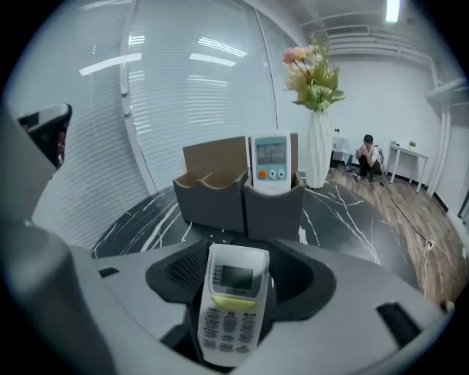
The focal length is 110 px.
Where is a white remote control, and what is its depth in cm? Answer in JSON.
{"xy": [237, 274], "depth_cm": 7.9}
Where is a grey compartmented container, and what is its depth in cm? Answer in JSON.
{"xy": [272, 217], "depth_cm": 15.8}
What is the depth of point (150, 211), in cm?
31.8
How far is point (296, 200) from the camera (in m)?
0.139
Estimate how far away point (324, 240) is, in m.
0.151
